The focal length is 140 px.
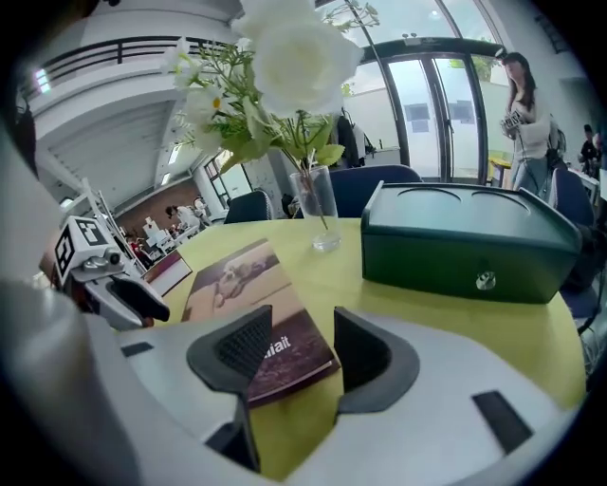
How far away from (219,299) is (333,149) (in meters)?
0.236

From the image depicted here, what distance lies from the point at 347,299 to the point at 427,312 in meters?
0.084

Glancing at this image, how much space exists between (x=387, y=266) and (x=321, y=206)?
0.386 ft

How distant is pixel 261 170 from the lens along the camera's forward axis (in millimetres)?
3002

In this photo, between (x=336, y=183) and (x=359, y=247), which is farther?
(x=336, y=183)

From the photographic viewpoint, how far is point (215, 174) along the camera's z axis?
4878mm

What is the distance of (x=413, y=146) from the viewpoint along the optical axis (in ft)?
6.236

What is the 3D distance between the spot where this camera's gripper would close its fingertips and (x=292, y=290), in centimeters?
4.5

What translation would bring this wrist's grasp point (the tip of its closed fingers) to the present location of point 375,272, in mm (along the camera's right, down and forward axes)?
(88, -14, 40)

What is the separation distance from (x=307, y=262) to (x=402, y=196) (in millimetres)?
170

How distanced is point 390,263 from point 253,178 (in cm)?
369.1

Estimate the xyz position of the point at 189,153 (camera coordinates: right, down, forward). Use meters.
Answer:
(-3.669, -2.736, 3.501)

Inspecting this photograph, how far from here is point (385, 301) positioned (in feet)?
0.429

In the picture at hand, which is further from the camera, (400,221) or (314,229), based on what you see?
(314,229)

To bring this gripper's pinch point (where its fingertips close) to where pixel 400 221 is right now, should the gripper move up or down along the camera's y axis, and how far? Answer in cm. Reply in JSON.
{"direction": "up", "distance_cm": 6.8}

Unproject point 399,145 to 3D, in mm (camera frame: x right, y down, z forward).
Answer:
(1734, -1639, 1991)

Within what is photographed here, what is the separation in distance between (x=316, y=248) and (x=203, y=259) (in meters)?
0.349

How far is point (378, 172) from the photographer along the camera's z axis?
0.293m

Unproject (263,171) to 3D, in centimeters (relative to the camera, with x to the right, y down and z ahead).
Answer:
(-88.4, -149.6, 299.0)

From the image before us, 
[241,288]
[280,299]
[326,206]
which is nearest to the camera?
[280,299]

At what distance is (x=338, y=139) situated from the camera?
203.5cm

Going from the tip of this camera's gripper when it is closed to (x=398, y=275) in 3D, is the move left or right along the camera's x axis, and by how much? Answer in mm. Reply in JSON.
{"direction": "right", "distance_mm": 108}

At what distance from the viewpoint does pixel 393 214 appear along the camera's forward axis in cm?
12.8

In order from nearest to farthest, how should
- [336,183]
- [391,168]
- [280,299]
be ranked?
[280,299] < [391,168] < [336,183]

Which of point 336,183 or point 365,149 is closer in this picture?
point 336,183

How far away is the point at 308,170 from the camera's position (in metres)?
0.172

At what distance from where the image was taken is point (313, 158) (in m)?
0.158
